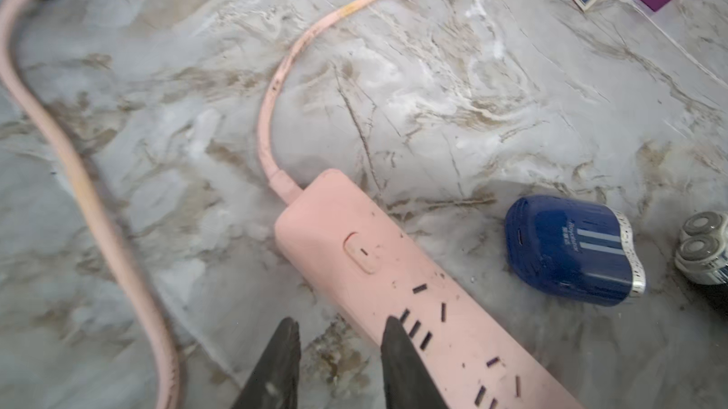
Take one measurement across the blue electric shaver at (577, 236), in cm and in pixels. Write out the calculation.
Real size ≈ 5.3 cm
Opposite edges: (567, 298), (584, 201)
Size in pixels = √((584 - 567)² + (298 - 201)²) = 98 px
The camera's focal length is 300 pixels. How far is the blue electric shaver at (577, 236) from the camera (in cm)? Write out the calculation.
Depth = focal length · real size / size in pixels = 300 · 5.3 / 98 = 16.2 cm
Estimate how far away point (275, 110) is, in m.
0.186
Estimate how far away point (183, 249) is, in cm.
14.4
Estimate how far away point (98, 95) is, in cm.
16.3
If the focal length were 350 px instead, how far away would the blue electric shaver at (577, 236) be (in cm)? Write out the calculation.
Depth = focal length · real size / size in pixels = 350 · 5.3 / 98 = 18.9 cm
